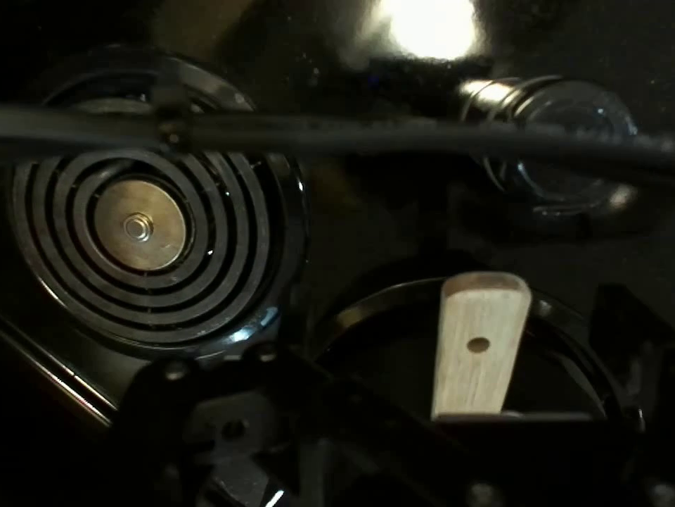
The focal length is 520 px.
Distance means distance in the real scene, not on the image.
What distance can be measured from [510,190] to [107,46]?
22.8 centimetres

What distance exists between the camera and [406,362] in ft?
0.98

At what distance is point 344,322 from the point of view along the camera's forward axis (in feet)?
1.01

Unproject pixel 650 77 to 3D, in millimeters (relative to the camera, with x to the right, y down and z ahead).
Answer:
(156, -88, 251)

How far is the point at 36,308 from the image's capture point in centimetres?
33.6

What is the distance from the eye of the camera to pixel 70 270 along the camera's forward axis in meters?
0.31

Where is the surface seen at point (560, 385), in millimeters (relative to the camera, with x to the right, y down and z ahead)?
(130, 77, 294)

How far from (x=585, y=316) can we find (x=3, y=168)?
34.8cm

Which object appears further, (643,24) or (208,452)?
(643,24)

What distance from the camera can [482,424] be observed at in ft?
0.32

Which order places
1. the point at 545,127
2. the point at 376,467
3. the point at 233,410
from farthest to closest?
the point at 545,127
the point at 233,410
the point at 376,467

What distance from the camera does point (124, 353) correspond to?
33.4 centimetres

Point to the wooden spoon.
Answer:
(487, 372)

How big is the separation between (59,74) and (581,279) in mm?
308

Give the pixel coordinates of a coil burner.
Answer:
(145, 288)

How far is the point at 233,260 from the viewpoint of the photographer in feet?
0.97

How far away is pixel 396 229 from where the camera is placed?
0.29 metres

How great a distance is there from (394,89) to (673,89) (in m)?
0.14

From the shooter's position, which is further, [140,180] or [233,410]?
[140,180]
